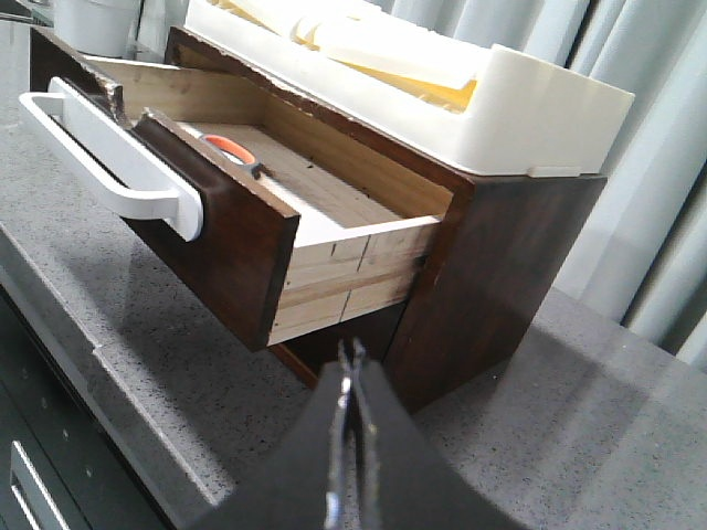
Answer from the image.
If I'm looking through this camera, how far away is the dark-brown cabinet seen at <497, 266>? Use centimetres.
approximately 41.5 centimeters

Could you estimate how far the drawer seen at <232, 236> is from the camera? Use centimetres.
approximately 27.4 centimeters

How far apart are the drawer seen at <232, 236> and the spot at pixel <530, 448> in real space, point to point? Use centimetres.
approximately 32.4 centimeters

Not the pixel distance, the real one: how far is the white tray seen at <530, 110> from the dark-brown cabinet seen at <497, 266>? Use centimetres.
approximately 12.0 centimeters

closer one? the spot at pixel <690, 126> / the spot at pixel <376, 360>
the spot at pixel <376, 360>

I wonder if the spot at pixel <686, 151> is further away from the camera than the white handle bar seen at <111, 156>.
yes

